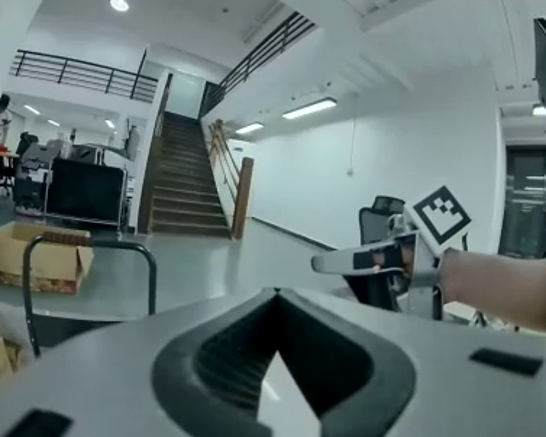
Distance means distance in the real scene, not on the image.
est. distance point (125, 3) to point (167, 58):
2.7m
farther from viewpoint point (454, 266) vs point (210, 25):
Point (210, 25)
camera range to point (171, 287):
1.6m
